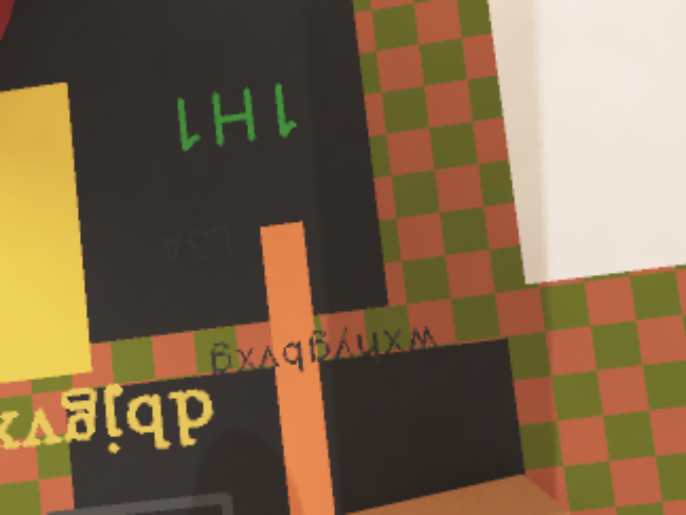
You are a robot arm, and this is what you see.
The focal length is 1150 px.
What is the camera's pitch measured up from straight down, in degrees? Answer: 11
